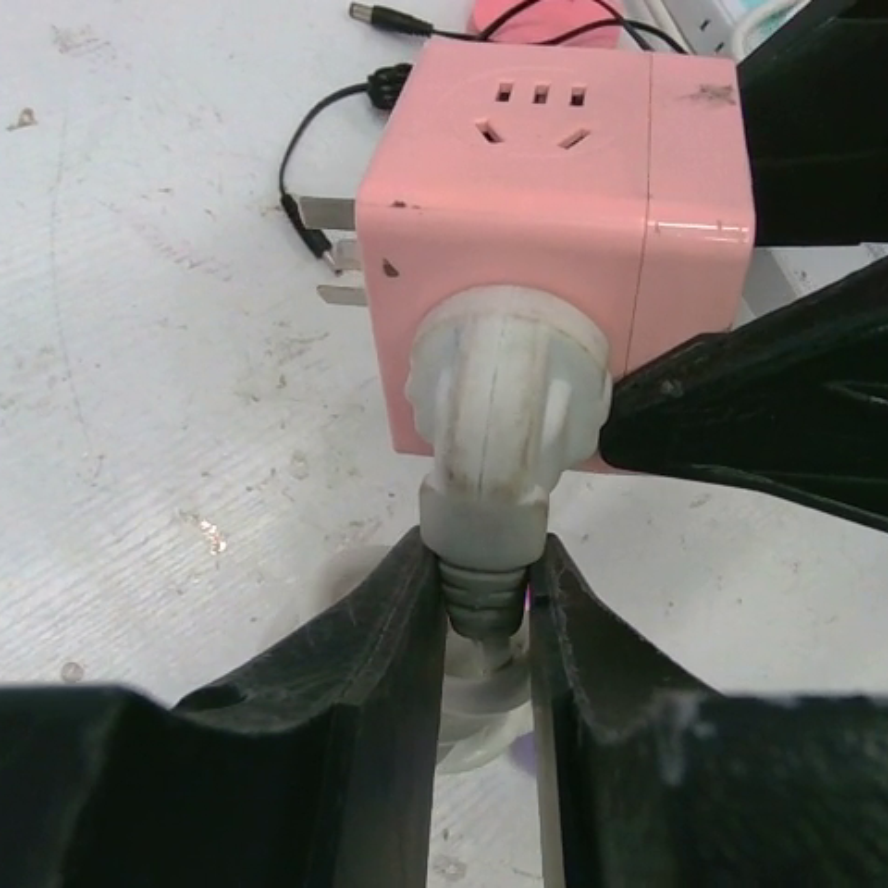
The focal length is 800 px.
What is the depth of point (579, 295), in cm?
12.1
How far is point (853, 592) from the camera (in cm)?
36.0
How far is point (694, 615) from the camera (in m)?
0.333
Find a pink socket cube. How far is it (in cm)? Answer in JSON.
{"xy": [555, 184], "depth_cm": 11.8}
